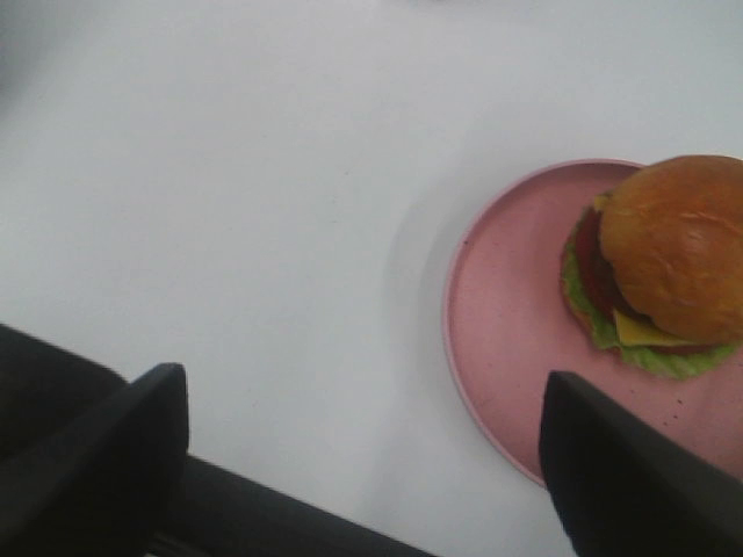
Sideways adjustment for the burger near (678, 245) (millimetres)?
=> right: 144 millimetres
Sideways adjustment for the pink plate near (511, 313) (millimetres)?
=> right: 85 millimetres
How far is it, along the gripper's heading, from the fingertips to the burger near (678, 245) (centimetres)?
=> 14.9 centimetres
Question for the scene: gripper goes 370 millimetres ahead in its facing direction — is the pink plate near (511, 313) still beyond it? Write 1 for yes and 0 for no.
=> 0
